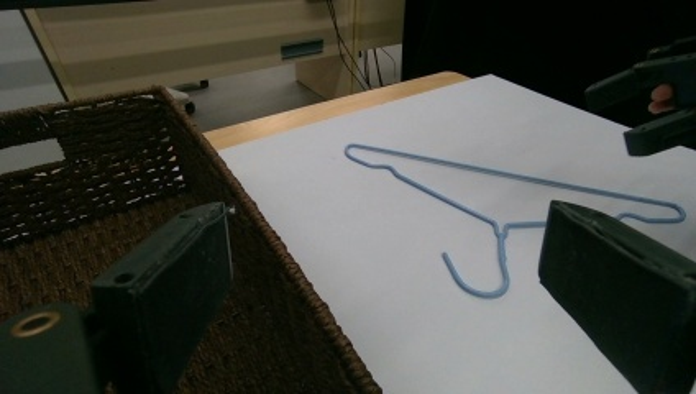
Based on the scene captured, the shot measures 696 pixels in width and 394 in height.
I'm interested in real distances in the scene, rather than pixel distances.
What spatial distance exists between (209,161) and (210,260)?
0.585 ft

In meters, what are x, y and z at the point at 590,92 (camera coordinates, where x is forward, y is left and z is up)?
(0.336, -0.230, 0.099)

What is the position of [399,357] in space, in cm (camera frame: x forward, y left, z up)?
(25.7, -3.7, -11.6)

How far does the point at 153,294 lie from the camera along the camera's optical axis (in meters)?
0.062

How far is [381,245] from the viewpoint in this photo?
0.343 metres

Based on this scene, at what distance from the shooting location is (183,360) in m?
0.071

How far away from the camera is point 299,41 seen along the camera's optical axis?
1.580 metres

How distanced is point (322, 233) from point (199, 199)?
0.425ft

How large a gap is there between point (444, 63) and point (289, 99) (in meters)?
0.935

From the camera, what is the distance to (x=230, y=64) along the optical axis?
4.754 feet

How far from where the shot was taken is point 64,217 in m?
0.334

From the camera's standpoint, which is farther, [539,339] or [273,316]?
[539,339]

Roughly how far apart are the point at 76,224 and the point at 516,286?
1.356 ft

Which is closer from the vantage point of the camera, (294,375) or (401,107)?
(294,375)

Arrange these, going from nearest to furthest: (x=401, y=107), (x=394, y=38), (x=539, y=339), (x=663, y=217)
1. (x=539, y=339)
2. (x=663, y=217)
3. (x=401, y=107)
4. (x=394, y=38)

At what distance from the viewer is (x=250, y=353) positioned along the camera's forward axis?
9.92 inches

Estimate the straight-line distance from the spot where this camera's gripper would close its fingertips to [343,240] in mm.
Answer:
236

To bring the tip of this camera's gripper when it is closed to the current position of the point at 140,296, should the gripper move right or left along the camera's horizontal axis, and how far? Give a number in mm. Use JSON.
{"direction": "left", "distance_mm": 44}

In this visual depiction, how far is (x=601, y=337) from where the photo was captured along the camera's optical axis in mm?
77

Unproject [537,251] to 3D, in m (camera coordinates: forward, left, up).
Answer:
(0.341, -0.182, -0.053)

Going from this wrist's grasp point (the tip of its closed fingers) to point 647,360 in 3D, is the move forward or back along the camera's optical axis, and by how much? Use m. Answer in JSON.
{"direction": "back", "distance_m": 0.048}

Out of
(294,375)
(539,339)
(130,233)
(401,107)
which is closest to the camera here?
(294,375)

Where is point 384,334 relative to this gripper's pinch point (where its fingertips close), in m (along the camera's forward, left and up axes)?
(0.157, -0.018, -0.097)

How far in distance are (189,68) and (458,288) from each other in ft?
4.565

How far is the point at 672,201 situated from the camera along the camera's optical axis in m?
0.409

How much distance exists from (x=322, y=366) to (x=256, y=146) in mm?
362
